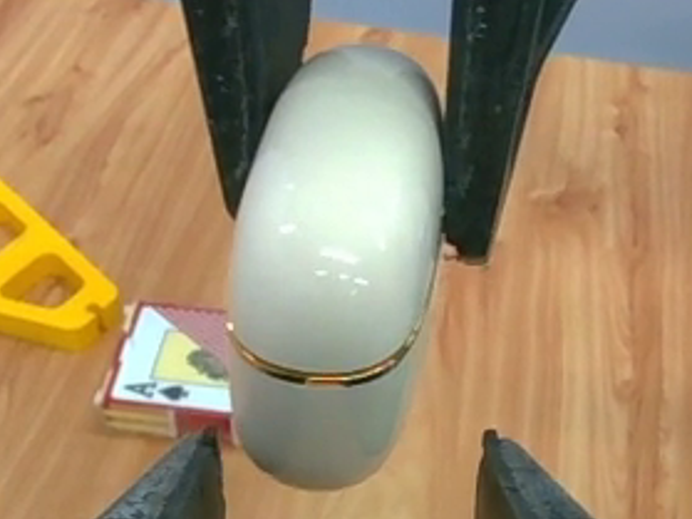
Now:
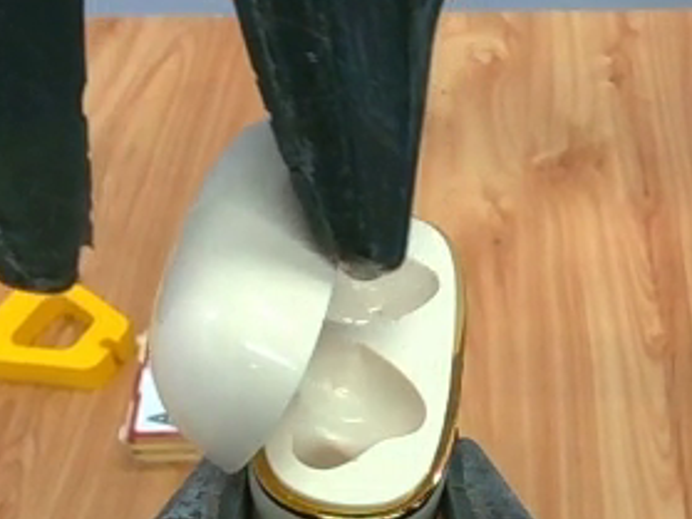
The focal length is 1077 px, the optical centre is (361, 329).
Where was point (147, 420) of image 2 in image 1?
[124, 389]
